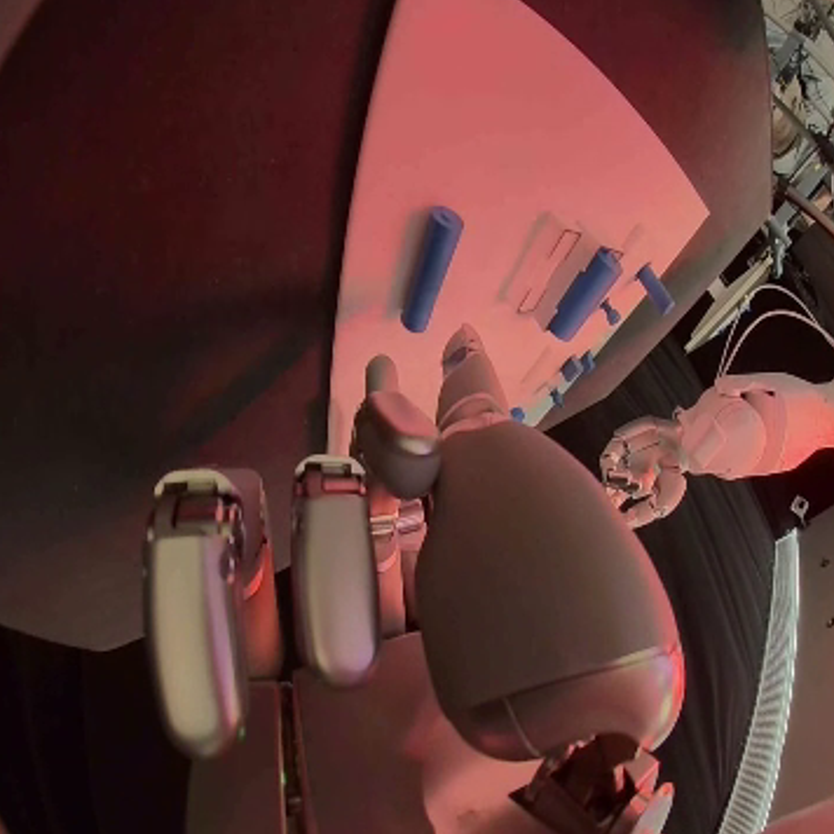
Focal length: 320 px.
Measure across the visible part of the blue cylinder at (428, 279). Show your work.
Physical span ≈ 4.9 cm
Edges: (413, 332), (449, 210)
Apparent span = √((449 - 413)² + (332 - 210)²) = 127 px
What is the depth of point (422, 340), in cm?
18.1
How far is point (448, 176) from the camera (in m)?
0.106
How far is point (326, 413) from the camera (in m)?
0.186
